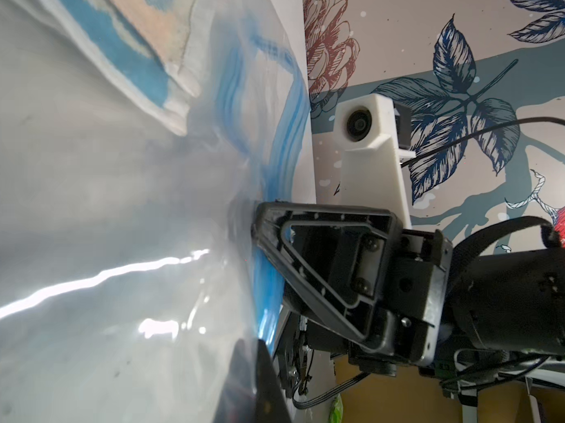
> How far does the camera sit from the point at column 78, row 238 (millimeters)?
97
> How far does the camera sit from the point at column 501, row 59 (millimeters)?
528
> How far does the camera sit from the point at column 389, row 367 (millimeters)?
221
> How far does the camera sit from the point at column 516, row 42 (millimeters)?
517
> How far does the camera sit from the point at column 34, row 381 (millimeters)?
85
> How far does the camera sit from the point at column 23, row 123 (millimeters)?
77
